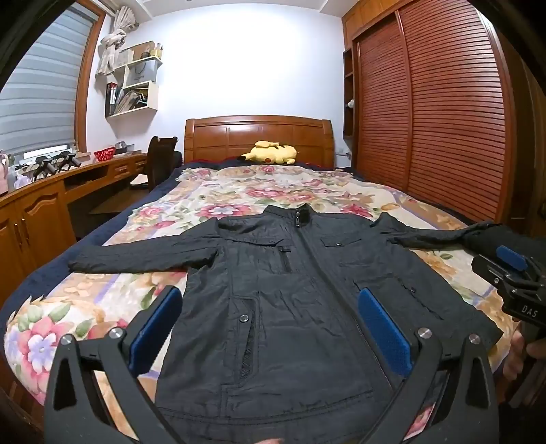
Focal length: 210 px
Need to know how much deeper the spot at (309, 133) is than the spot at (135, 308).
about 5.3 ft
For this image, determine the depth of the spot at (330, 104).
about 6.2 ft
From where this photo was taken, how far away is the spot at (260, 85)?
about 5.7 ft
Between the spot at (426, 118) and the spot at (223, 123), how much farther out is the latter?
about 3.3 ft
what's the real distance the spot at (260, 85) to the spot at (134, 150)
about 4.9 ft
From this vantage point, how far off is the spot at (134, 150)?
about 5.9 ft
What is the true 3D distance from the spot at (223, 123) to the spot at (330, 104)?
about 3.7 ft
